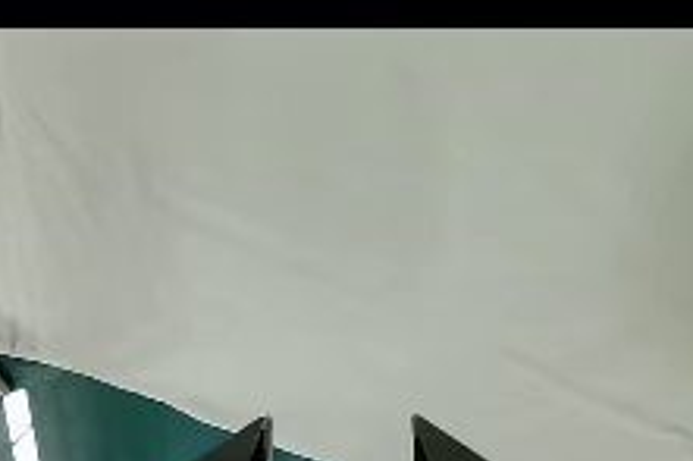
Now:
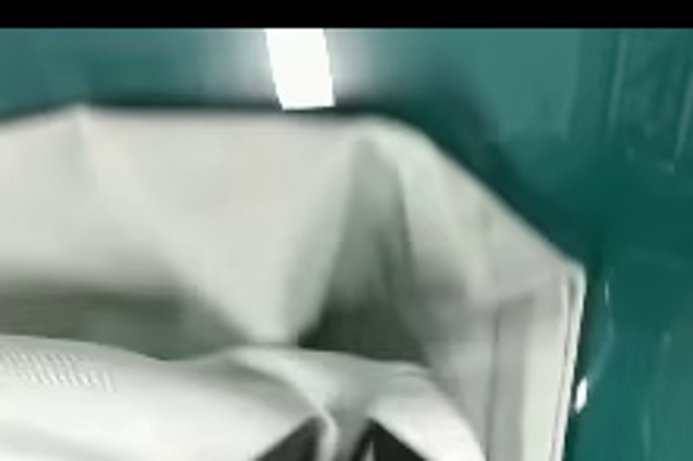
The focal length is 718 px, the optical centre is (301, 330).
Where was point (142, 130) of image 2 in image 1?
out of view
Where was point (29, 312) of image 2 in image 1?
out of view
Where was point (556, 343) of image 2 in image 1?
out of view
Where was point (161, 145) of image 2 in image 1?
out of view
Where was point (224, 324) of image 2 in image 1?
out of view
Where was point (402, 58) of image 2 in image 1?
out of view
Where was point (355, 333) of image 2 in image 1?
out of view
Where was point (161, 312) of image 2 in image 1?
out of view
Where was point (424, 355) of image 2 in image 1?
out of view
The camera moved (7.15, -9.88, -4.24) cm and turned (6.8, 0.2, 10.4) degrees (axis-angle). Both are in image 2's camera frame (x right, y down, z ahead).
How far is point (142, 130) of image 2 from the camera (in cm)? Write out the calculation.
In image 1: out of view, so can't triangulate
Depth ≈ 24.9 cm
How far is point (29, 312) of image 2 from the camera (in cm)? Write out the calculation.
In image 1: out of view, so can't triangulate
Depth ≈ 27.6 cm
